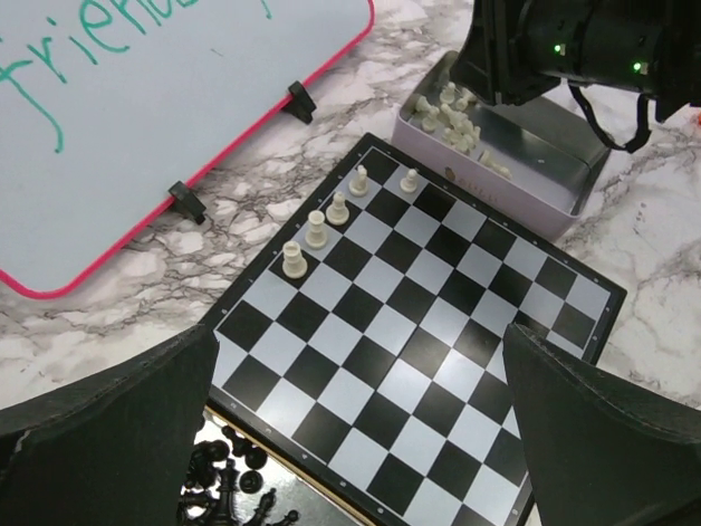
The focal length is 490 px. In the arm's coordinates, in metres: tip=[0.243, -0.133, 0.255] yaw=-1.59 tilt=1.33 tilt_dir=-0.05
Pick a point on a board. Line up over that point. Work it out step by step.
Board: pixel (358, 376)
Spot straight below the gripper: (329, 437)
Error right in the picture ≈ 0.020 m
Error up in the picture ≈ 0.044 m
Picture right, in the arm's axes = (cos(yaw), sin(yaw)) = (cos(-1.59), sin(-1.59)) = (-0.019, -1.000)
Picture up, in the arm's axes = (-sin(yaw), cos(yaw)) = (1.000, -0.019)
Move = error right × picture right + error up × picture up = 0.020 × (-0.019, -1.000) + 0.044 × (1.000, -0.019) = (0.044, -0.021) m
Goal = tip + move = (0.243, -0.133) + (0.044, -0.021) = (0.287, -0.154) m
Length of the move = √(0.044² + (-0.021)²) = 0.049 m
Already lined up (within 0.02 m)? 0.049 ≥ 0.02, so no
